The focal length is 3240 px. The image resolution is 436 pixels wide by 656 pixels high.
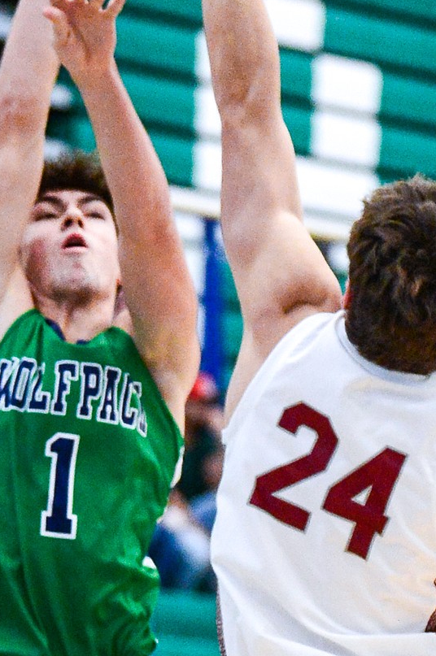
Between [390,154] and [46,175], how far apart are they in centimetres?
1563

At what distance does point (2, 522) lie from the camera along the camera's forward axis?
7180 mm

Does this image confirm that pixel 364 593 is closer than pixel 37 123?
Yes

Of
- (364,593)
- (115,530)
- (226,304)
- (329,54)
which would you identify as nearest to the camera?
(364,593)

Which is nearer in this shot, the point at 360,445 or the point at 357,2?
the point at 360,445

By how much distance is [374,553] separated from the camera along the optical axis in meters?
5.95

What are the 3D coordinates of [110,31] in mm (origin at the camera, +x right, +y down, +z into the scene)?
(-254, -699, 7623)

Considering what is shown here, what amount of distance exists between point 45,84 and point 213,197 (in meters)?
14.5

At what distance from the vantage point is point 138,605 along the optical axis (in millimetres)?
7361

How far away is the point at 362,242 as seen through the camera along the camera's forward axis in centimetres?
608

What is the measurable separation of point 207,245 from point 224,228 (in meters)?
13.1

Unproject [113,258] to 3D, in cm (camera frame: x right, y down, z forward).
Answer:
(-26, -17, 792)

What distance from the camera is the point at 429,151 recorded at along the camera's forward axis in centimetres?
2396

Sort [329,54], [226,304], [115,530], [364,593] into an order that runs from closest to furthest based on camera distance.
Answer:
[364,593], [115,530], [226,304], [329,54]

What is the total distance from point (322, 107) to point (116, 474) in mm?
16048

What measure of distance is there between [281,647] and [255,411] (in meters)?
0.48

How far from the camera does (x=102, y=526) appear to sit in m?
7.25

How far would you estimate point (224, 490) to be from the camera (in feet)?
20.5

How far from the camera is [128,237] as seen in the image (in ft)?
25.0

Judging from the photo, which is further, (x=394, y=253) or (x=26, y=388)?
(x=26, y=388)

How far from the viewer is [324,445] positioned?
238 inches

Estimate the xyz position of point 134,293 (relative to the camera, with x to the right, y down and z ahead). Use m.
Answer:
(-0.20, -0.08, 7.70)

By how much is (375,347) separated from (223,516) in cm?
45
